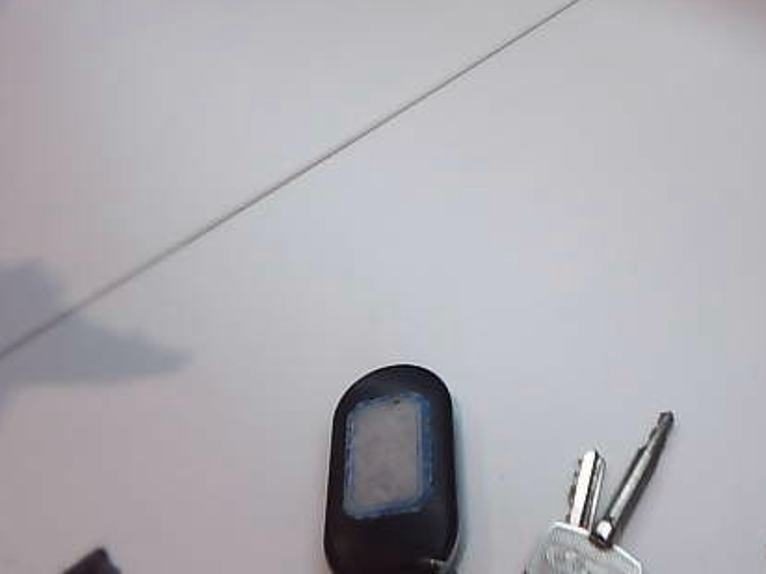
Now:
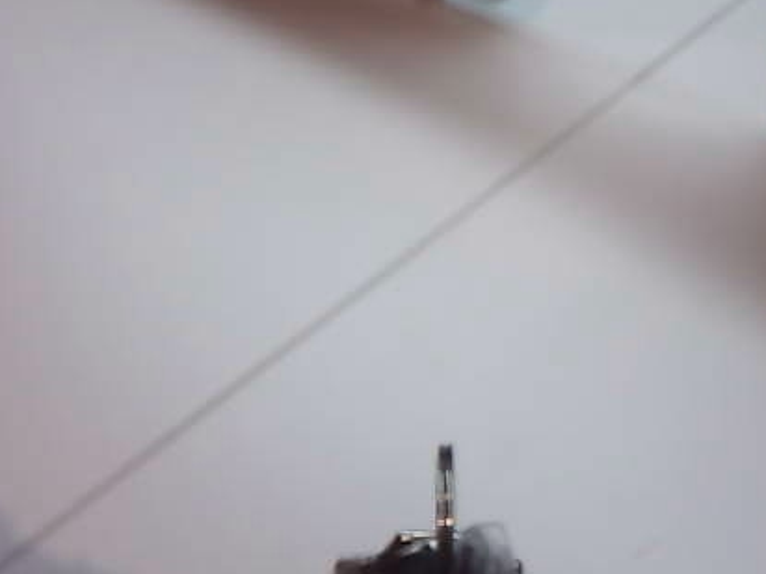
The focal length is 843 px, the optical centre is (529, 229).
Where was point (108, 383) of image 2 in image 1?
[174, 172]
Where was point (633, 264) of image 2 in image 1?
[760, 47]
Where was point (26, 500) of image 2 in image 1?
[83, 276]
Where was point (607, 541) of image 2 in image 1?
[735, 310]
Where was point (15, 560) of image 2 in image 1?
[66, 330]
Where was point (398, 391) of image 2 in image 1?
[486, 172]
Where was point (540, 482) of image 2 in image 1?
[651, 253]
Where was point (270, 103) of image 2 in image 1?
out of view
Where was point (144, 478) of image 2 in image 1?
[206, 254]
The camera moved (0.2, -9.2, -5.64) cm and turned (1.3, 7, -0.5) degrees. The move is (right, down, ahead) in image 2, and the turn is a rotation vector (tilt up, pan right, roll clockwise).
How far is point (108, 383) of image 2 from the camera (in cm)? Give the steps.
Same point in image 1: (174, 172)
Lens distortion: small
Without the rotation = (174, 172) rotated by (-1.3, -7, 0.5) degrees = (47, 185)
Parallax in y = 185 - 383 = -198 px
Pixels from centre = 185 - 229 = -44 px
Depth = (focal length * move down - pixels from centre * move ahead) / parallax = (843 * (-9.2) - (-44) * (-5.64)) / (-198) = (-7755.6 - 248.16) / (-198) = -8003.76 / (-198) = 40.4 cm
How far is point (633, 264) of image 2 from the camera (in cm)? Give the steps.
Same point in image 1: (760, 47)
Lens distortion: small
Without the rotation = (760, 47) rotated by (-1.3, -7, 0.5) degrees = (653, 73)
Parallax in y = 73 - 264 = -191 px
Pixels from centre = 73 - 229 = -156 px
Depth = (focal length * move down - pixels from centre * move ahead) / parallax = (843 * (-9.2) - (-156) * (-5.64)) / (-191) = (-7755.6 - 879.84) / (-191) = -8635.44 / (-191) = 45.2 cm
